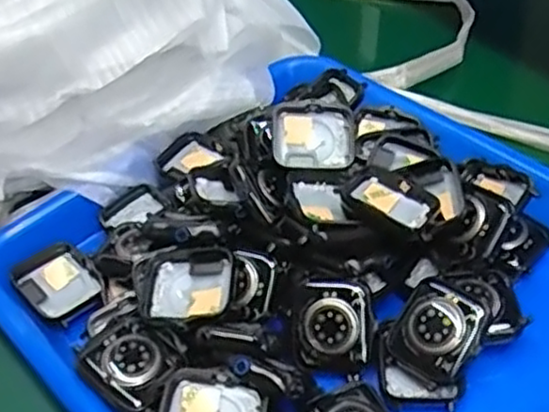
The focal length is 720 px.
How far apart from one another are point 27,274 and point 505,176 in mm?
251

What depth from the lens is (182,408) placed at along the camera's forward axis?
30.0cm

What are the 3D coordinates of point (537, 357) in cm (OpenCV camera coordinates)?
(12.1, 7.0, 32.4)

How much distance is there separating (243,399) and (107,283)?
0.337 ft

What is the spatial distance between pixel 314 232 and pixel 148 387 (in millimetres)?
98

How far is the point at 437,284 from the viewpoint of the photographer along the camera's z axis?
1.058ft

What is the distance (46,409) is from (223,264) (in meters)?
0.11

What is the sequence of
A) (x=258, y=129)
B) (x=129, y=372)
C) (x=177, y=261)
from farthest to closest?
(x=258, y=129), (x=177, y=261), (x=129, y=372)

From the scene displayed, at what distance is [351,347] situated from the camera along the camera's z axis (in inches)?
12.60

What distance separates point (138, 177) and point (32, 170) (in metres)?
0.06

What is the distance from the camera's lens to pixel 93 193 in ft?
1.30

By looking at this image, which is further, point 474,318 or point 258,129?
point 258,129

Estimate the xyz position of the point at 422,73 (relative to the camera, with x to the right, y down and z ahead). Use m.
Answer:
(0.097, -0.086, 0.464)

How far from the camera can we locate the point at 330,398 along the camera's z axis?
310 millimetres

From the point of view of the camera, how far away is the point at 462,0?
0.54 m

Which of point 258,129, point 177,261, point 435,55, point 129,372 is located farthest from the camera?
point 435,55

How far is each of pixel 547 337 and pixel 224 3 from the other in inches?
9.92

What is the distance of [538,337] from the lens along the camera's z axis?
0.33 m

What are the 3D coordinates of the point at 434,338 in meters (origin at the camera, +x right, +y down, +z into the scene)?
(0.070, 0.057, 0.309)

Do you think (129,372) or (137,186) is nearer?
(129,372)

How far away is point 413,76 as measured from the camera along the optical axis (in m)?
0.46

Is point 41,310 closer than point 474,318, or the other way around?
point 474,318

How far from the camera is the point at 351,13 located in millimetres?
908
